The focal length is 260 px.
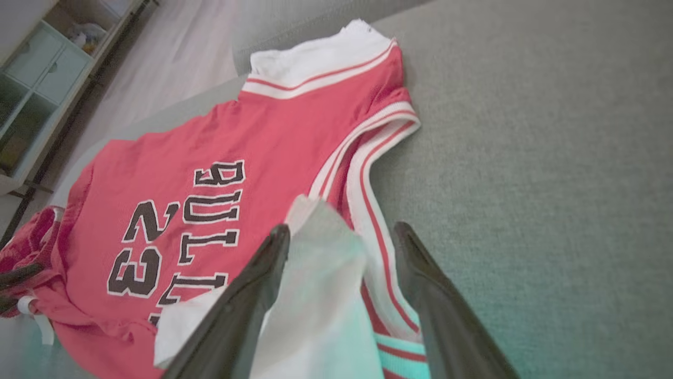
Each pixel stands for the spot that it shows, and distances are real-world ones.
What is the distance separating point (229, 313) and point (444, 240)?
0.11 metres

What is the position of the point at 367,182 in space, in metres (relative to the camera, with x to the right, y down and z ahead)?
(0.017, -0.016, 0.146)

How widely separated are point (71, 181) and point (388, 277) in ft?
1.90

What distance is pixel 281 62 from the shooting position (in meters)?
0.27

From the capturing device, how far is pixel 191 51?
143.4 cm

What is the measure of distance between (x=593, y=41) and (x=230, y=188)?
0.27 metres

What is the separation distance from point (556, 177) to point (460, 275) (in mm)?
69

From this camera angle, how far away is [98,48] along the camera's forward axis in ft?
6.04

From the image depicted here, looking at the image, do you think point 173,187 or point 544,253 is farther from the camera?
point 173,187

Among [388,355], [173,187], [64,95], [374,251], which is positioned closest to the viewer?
[388,355]

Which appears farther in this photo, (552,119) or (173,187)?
(173,187)

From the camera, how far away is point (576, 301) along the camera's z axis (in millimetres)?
107

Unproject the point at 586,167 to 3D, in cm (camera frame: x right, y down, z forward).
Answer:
(12.3, -2.2, 12.3)

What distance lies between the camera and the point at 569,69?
14.7 centimetres

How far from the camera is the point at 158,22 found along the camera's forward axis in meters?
2.00

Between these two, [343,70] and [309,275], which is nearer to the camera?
[309,275]

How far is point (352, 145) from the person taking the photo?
169 millimetres

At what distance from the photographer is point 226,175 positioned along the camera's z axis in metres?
0.22

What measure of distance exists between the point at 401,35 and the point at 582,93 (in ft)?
0.48

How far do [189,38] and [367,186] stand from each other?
1.96 m

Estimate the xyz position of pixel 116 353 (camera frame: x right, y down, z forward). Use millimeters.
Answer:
(-166, 107, 189)

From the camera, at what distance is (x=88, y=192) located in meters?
0.32

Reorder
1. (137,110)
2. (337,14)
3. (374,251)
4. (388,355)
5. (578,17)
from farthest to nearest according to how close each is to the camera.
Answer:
(137,110) > (337,14) > (578,17) > (374,251) > (388,355)
